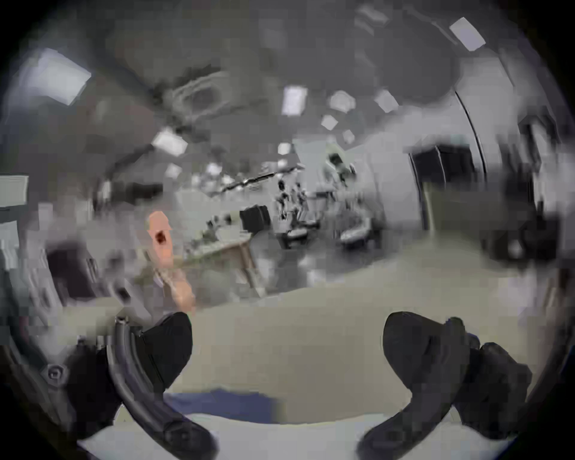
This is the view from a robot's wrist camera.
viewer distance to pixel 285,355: 51.1 cm
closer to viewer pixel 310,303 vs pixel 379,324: pixel 379,324
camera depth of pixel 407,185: 246.3 cm
